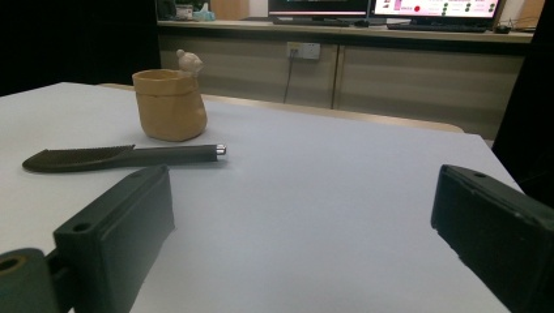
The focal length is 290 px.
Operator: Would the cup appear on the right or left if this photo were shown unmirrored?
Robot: left
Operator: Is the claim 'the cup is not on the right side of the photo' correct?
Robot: yes
